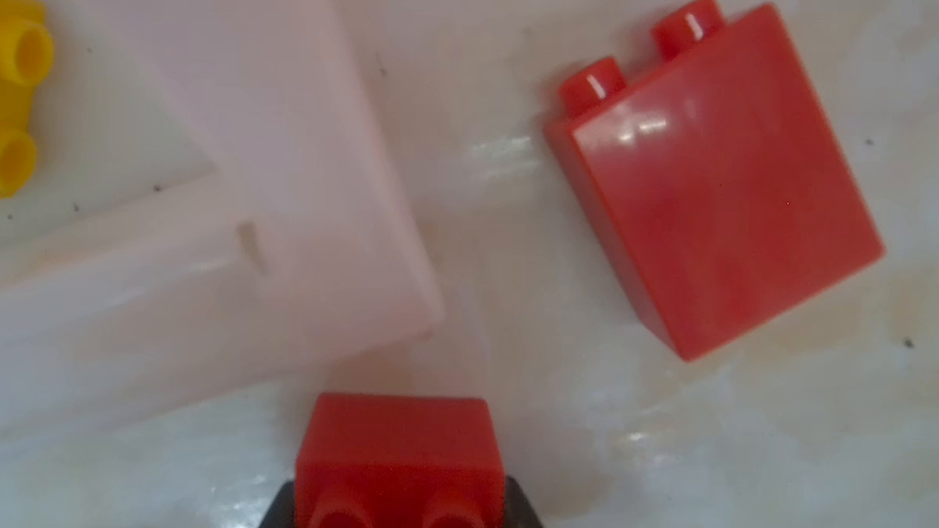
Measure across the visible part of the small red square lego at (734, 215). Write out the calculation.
Physical span: about 3.9 cm
Opposite edges: (657, 65), (783, 311)
Span in the image = sqrt((783 - 657)^2 + (311 - 65)^2) = 276 px
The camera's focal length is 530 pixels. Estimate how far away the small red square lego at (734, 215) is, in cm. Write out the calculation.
Depth = focal length * physical span / span in the image = 530 * 3.9 / 276 = 7.5 cm
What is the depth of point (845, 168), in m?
0.074
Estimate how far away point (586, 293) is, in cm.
9.3
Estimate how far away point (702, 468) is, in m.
0.097
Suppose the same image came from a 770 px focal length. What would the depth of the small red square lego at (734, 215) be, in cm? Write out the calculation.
Depth = focal length * physical span / span in the image = 770 * 3.9 / 276 = 10.9 cm
